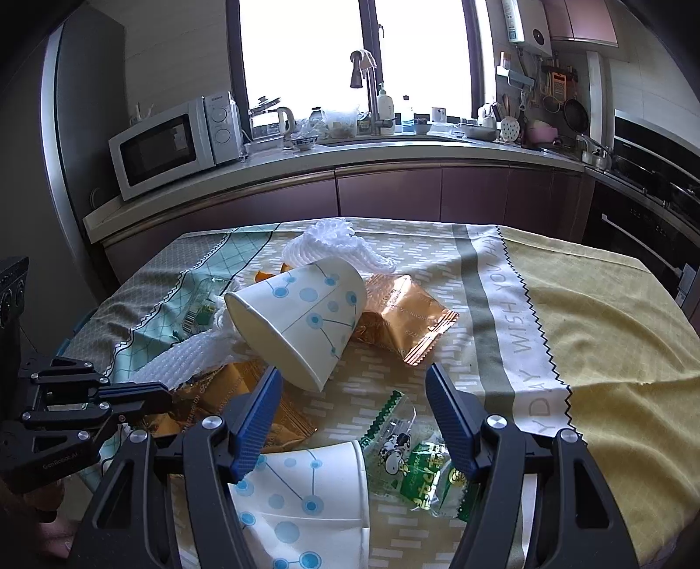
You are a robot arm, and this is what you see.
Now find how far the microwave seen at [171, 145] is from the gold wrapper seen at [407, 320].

about 888 millimeters

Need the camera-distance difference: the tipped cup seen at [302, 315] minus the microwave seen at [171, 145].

about -437 millimeters

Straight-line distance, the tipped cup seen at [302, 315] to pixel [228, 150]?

about 814 millimeters

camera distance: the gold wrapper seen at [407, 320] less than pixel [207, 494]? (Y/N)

N

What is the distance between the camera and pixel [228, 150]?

about 688 millimeters

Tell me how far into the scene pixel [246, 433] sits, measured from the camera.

about 74 millimeters

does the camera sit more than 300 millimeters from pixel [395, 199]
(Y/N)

Y

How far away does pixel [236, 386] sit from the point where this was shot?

about 153 millimeters

